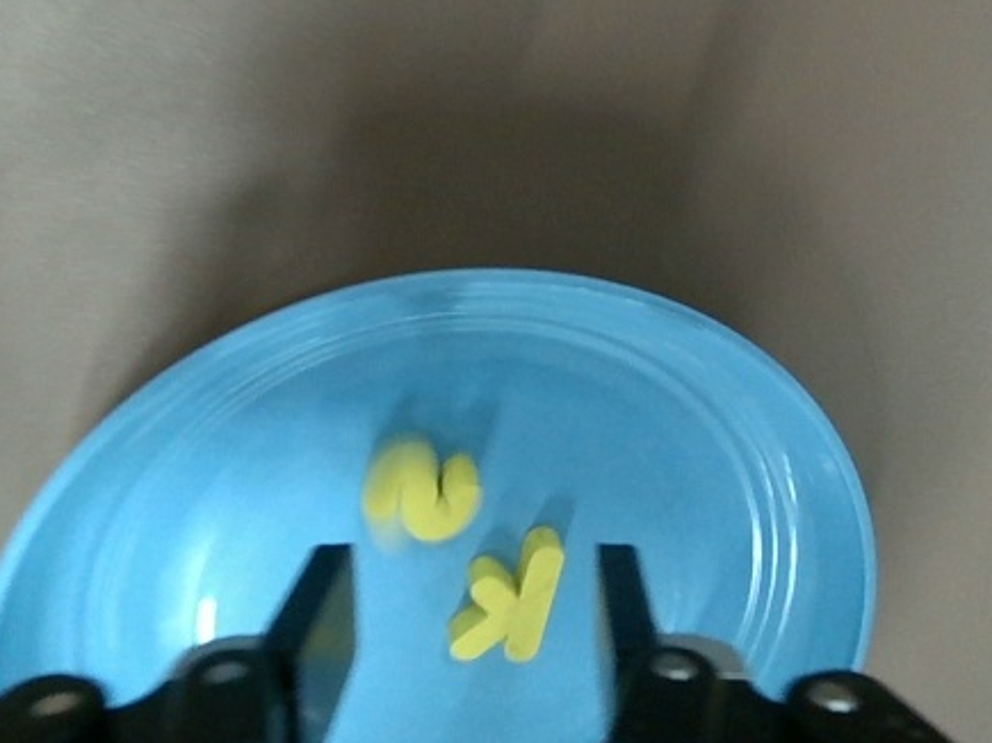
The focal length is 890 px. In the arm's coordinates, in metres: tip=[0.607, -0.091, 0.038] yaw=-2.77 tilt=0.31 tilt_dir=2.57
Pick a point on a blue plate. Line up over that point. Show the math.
Blue plate: pixel (616, 418)
Where the gripper would land: (453, 487)
Offset right in the picture ≈ 0.038 m
Offset up in the picture ≈ 0.010 m
Picture right, in the arm's axes = (cos(yaw), sin(yaw)) = (cos(-2.77), sin(-2.77)) = (-0.932, -0.363)
Picture up, in the arm's axes = (-sin(yaw), cos(yaw)) = (0.363, -0.932)
Move = offset right × picture right + offset up × picture up = 0.038 × (-0.932, -0.363) + 0.010 × (0.363, -0.932) = (-0.032, -0.023) m
New position = tip + move = (0.607, -0.091) + (-0.032, -0.023) = (0.575, -0.114) m
Length of the move = √((-0.032)² + (-0.023)²) = 0.039 m
Lined up already (within 0.02 m)? 0.039 ≥ 0.02, so no
